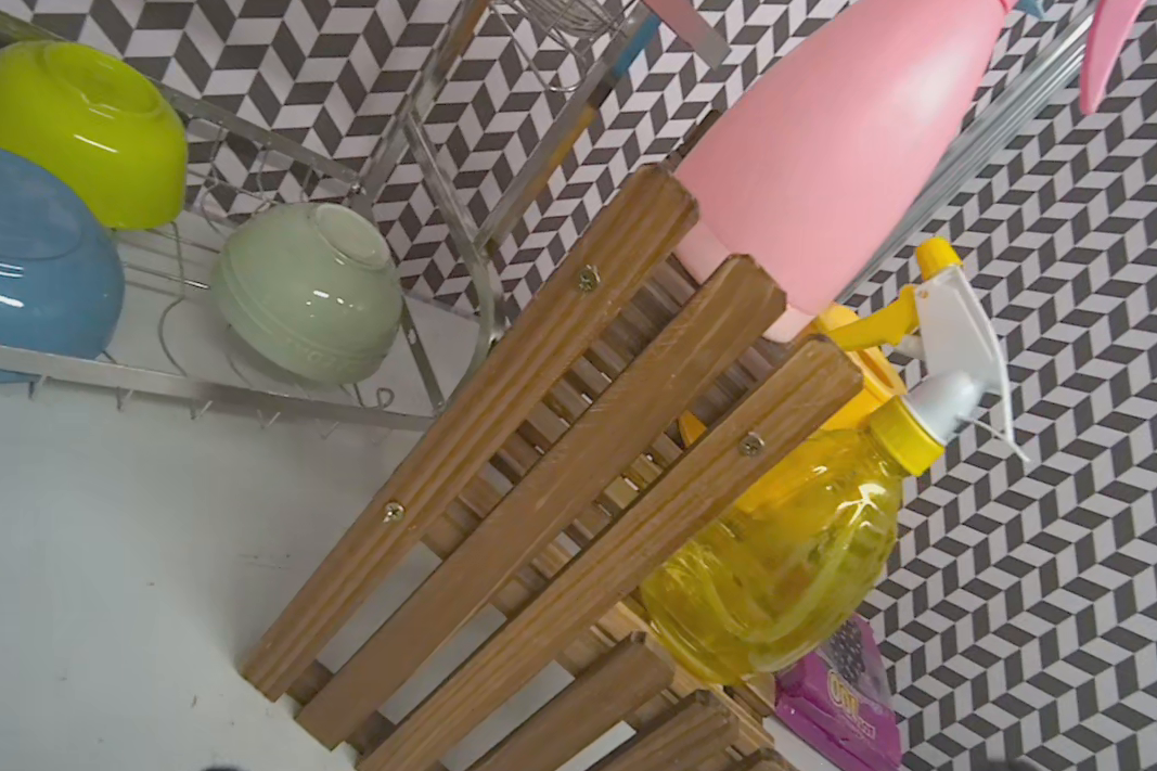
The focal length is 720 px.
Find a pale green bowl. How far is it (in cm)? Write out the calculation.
Location: (308, 294)
Edge pixels: (266, 361), (359, 215)
Span in the image = √((359 - 266)² + (361 - 215)²) = 173 px
Physical span ≈ 10.0 cm
Depth = focal length · physical span / span in the image = 720 · 10.0 / 173 = 41.6 cm
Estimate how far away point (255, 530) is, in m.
0.404
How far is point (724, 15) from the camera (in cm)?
63.3
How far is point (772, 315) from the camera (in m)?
0.229
